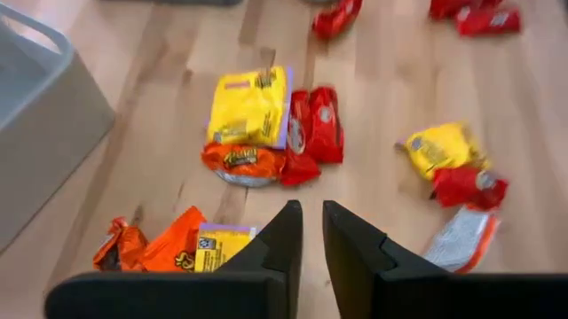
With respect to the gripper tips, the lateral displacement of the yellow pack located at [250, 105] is 0.042 m left.
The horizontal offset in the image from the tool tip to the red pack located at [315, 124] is 0.015 m right.
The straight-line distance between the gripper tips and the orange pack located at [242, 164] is 0.140 m.
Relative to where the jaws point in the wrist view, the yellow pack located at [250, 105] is 0.016 m up.
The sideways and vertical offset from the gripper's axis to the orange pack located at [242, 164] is 0.047 m left and 0.029 m down.
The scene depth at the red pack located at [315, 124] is 0.254 m.
